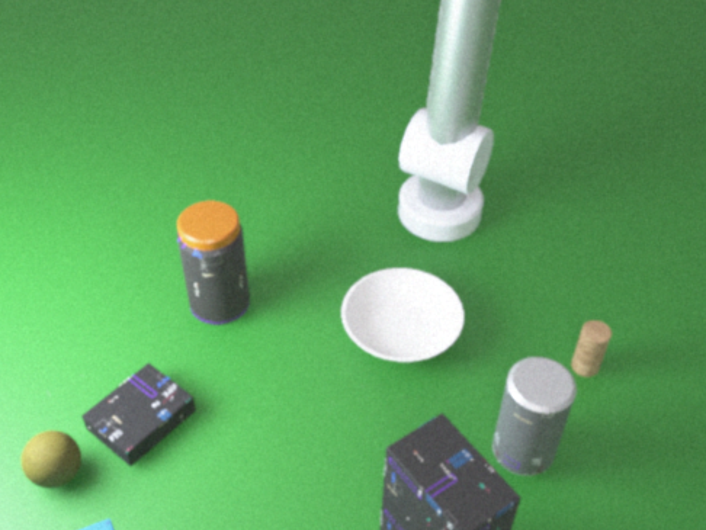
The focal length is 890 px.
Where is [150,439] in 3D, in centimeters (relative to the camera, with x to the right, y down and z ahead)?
(-20.9, 18.0, 92.4)

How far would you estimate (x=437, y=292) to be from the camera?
1.064 meters

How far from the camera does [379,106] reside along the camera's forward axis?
4.445 ft

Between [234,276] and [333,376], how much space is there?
0.517 ft

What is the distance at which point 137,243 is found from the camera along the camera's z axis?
3.760ft

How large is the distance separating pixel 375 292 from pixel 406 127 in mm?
348

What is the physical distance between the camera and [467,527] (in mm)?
682

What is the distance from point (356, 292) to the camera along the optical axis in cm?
105.6

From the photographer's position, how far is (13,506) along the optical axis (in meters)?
0.890

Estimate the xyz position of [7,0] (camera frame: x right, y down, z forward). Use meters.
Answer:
(-0.588, -0.451, 1.545)

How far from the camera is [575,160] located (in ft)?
4.181

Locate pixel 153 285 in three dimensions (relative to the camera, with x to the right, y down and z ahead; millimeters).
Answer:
(-243, 25, 1096)

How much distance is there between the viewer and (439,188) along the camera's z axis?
111.7cm

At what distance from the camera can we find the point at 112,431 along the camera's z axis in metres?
0.919
